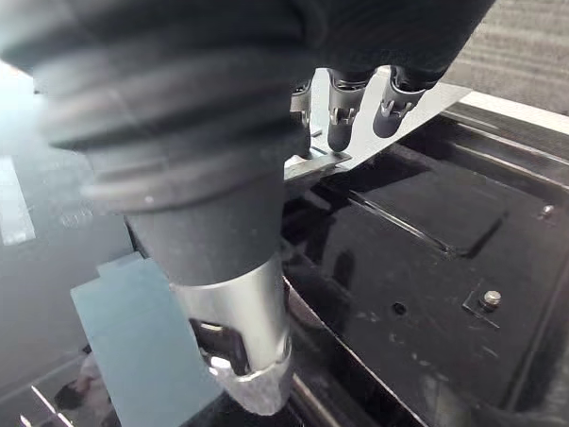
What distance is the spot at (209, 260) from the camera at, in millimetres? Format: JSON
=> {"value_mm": 60}
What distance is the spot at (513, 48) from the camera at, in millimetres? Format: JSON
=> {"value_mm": 503}
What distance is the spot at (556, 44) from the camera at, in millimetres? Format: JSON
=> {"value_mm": 462}
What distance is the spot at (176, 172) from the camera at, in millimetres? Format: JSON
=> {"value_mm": 50}
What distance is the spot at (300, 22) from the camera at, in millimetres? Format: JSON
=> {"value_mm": 52}
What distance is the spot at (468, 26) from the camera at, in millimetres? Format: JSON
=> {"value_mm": 71}
